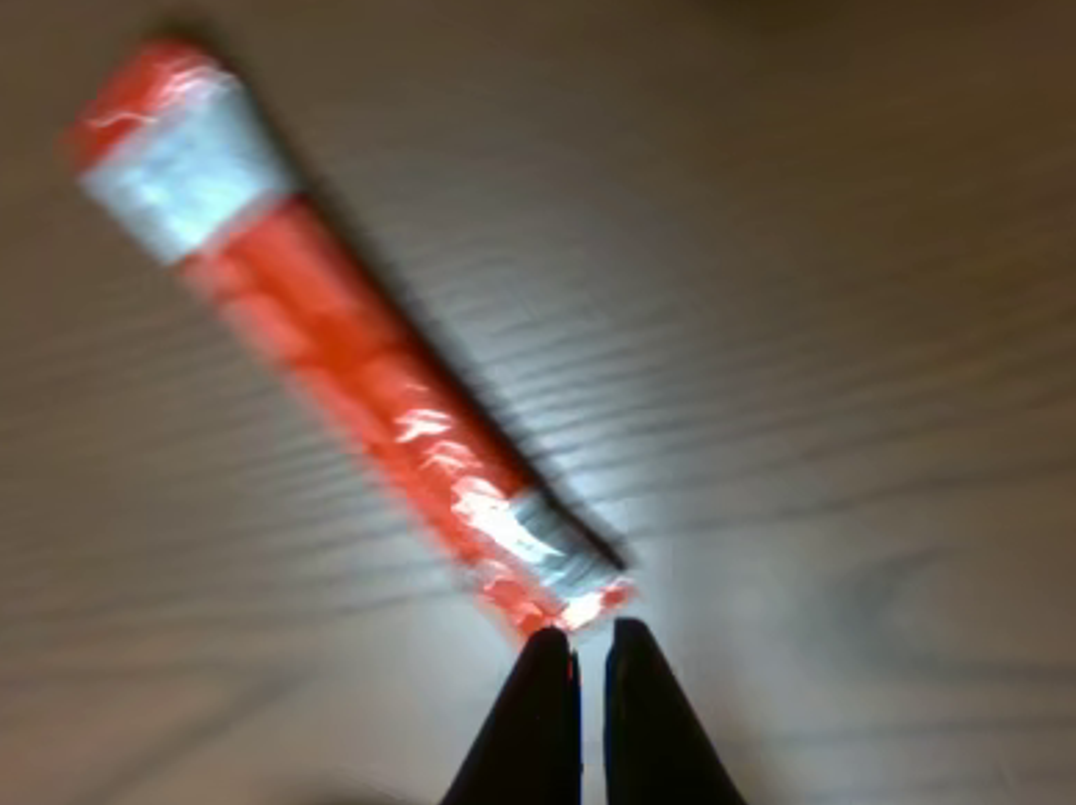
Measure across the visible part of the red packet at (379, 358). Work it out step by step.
True span ≈ 16.3 cm
Edges: (110, 81), (620, 605)
Apparent span = √((620 - 110)² + (605 - 81)²) = 731 px
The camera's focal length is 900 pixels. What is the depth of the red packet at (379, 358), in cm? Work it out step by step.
Distance = focal length × true span / apparent span = 900 × 16.3 / 731 = 20.1 cm
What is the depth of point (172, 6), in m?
0.176
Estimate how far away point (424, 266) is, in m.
0.194
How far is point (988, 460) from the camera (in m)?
0.204
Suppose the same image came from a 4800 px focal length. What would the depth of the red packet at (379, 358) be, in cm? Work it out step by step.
Distance = focal length × true span / apparent span = 4800 × 16.3 / 731 = 107.0 cm
